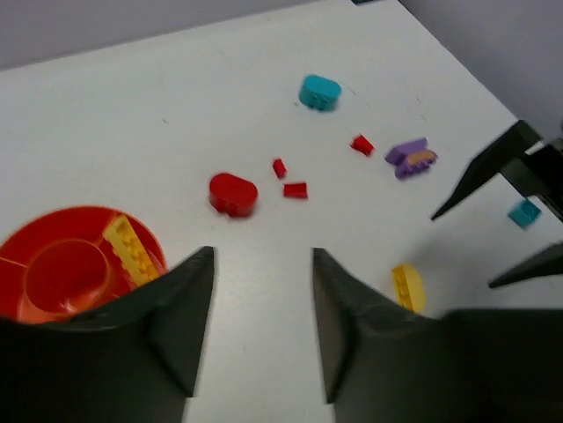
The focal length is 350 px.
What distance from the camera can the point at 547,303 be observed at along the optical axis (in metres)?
0.48

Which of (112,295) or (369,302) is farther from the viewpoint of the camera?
(112,295)

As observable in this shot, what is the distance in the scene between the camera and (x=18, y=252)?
30.8 cm

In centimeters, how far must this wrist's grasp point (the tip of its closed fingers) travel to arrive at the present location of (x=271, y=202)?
32.3

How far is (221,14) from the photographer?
598mm

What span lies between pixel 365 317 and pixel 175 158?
0.44 metres

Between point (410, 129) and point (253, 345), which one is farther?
point (410, 129)

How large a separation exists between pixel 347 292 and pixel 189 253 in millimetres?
350

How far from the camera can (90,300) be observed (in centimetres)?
35.2

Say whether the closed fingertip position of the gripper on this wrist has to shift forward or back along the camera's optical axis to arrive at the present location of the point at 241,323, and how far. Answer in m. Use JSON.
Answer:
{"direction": "forward", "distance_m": 0.245}

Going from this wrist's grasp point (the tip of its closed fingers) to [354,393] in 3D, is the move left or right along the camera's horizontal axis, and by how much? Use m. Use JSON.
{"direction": "right", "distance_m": 0.021}

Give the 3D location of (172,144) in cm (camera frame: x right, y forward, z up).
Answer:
(-14.2, 48.1, 9.9)

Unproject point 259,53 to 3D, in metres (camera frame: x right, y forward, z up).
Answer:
(-0.026, 0.594, 0.279)

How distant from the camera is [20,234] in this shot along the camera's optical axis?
0.30 metres

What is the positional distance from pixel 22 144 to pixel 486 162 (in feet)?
1.72

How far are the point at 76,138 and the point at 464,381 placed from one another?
0.52 meters

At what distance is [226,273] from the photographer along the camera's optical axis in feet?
1.37

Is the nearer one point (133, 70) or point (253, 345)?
point (253, 345)

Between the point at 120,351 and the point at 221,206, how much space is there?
379 millimetres

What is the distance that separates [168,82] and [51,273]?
0.34m

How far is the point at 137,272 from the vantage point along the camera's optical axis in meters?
0.32

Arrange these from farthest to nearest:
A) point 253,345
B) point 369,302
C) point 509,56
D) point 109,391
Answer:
point 509,56 → point 253,345 → point 369,302 → point 109,391

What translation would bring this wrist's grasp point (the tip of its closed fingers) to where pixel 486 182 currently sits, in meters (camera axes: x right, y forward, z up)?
(0.189, 0.148, 0.045)

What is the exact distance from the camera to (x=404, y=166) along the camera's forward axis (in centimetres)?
51.2

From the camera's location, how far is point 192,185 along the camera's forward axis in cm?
45.9

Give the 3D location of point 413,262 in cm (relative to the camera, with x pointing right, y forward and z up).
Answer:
(19.1, 47.3, -6.5)

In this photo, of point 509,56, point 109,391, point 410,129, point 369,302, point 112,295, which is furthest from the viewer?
point 509,56
